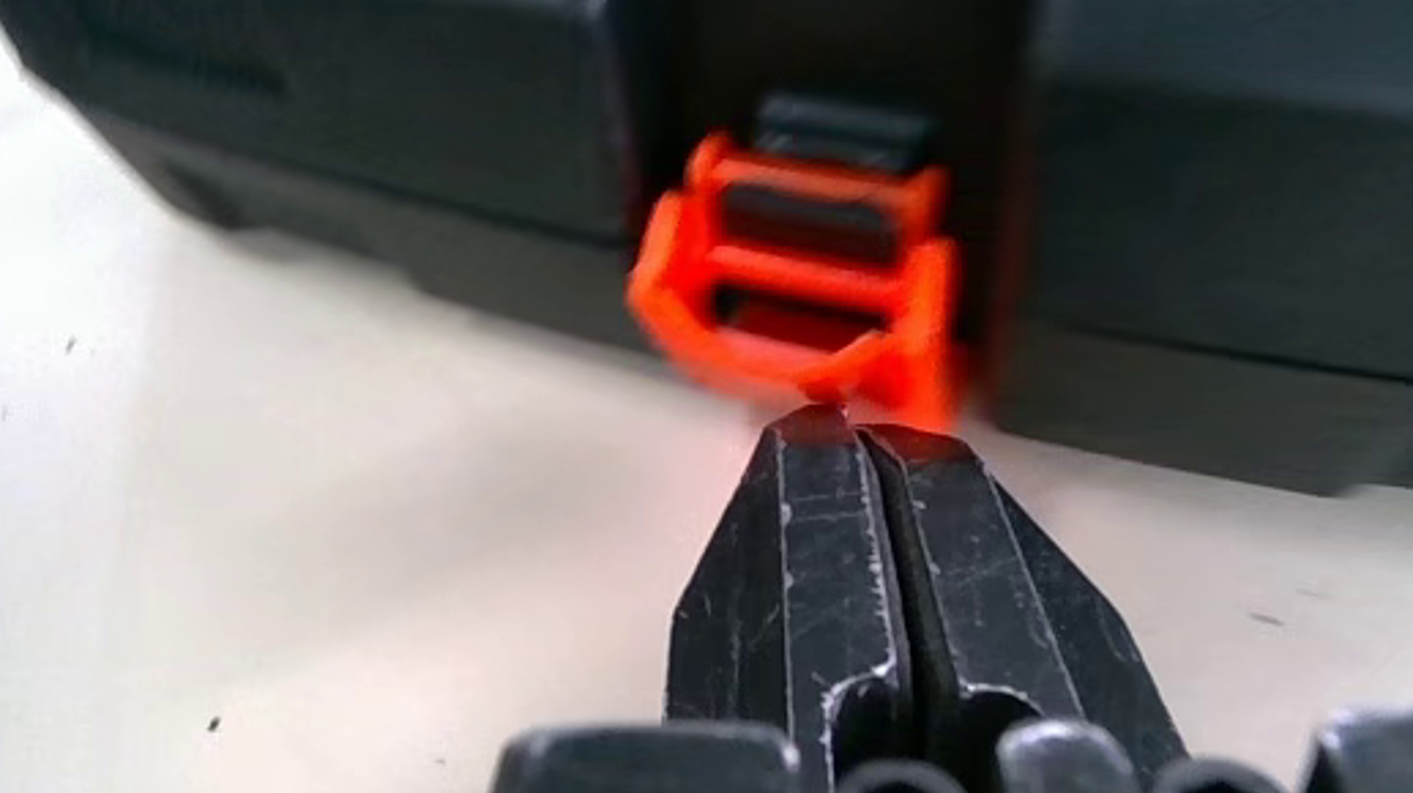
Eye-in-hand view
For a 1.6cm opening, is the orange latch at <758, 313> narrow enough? no
